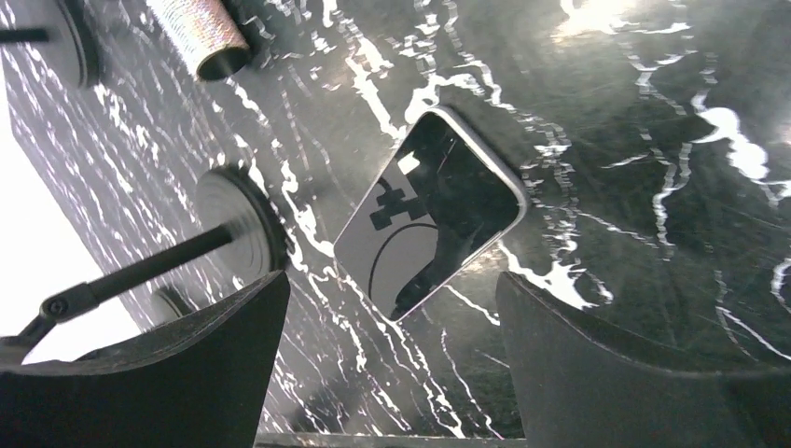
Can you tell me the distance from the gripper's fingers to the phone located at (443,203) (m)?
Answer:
0.080 metres
